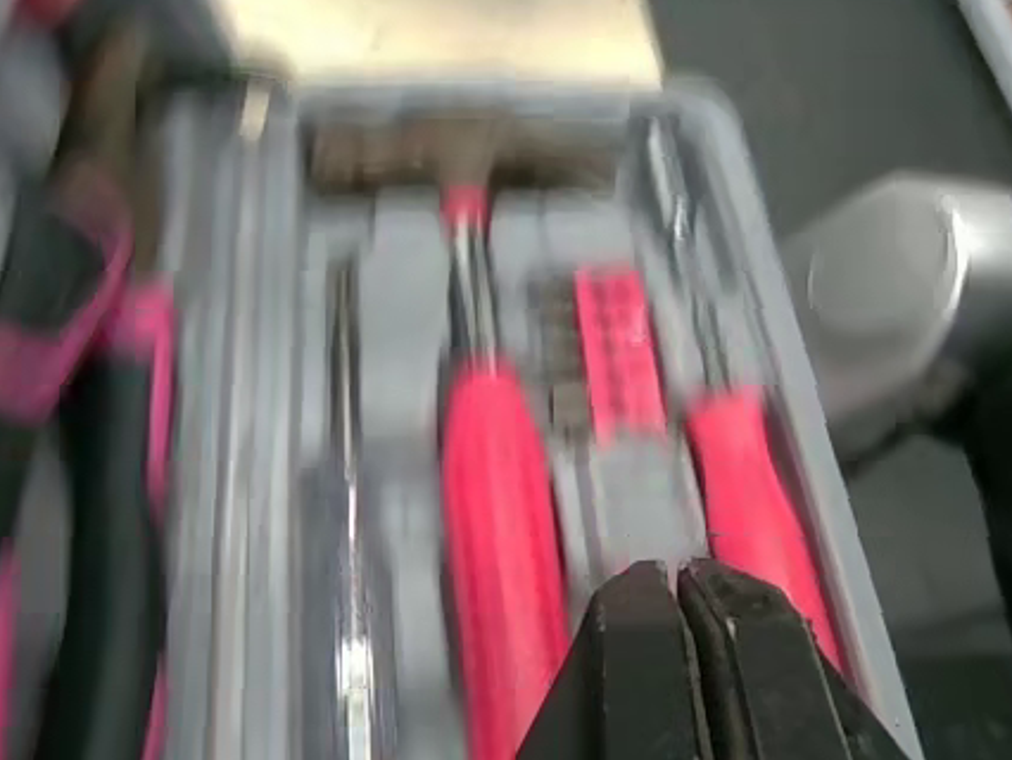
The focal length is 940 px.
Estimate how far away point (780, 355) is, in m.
0.215
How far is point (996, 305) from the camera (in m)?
0.368
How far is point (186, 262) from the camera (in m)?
0.196
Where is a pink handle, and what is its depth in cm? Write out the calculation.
Pixel: (500, 504)
Endpoints: (455, 610), (564, 599)
Size in pixels = √((564 - 455)² + (610 - 599)²) = 110 px
True size ≈ 2.0 cm
Distance from the camera = focal length · true size / size in pixels = 940 · 2.0 / 110 = 17.1 cm
